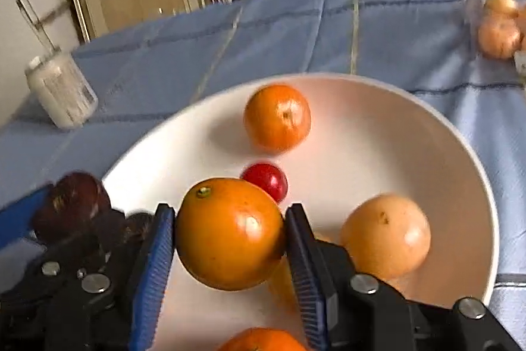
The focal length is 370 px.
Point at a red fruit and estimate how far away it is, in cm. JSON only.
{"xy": [268, 177], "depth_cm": 21.8}
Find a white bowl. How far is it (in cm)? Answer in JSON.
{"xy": [374, 139], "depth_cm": 23.1}
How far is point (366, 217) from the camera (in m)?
0.162
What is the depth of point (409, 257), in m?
0.147
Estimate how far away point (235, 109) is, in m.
0.288
